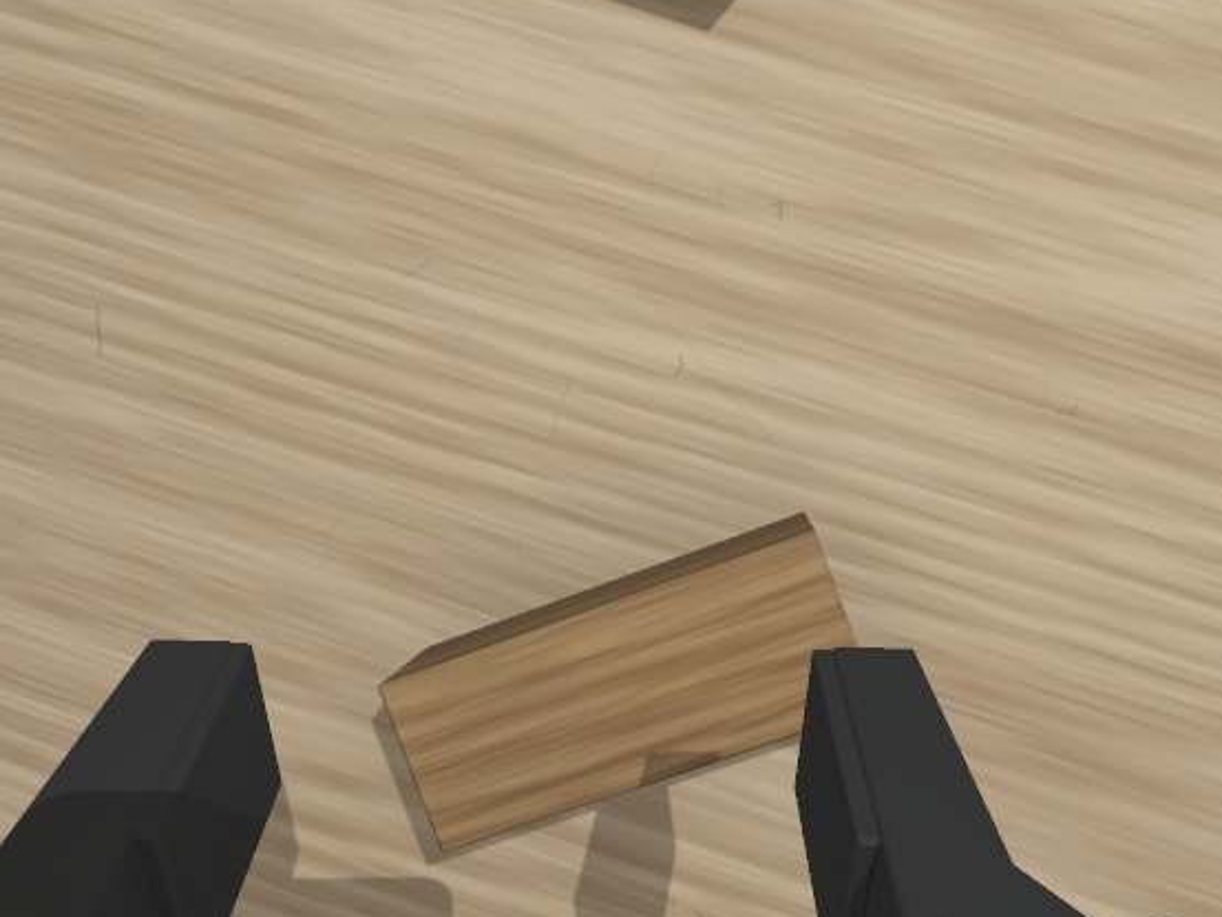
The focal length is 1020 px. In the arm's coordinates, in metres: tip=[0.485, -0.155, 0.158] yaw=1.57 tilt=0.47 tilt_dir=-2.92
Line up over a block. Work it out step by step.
Block: pixel (617, 683)
Spot straight below the gripper: (607, 607)
Error right in the picture ~ 0.002 m
Error up in the picture ~ -0.014 m
Picture right, in the arm's axes = (cos(yaw), sin(yaw)) = (cos(1.57), sin(1.57)) = (0.001, 1.000)
Picture up, in the arm's axes = (-sin(yaw), cos(yaw)) = (-1.000, 0.001)
Move = error right * picture right + error up * picture up = 0.002 * (0.001, 1.000) + (-0.014) * (-1.000, 0.001) = (0.014, 0.002) m
New position = tip + move = (0.485, -0.155) + (0.014, 0.002) = (0.499, -0.153) m
Length of the move = sqrt(0.014**2 + 0.002**2) = 0.014 m
Lined up already (within 0.02 m)? 0.014 < 0.02, so yes
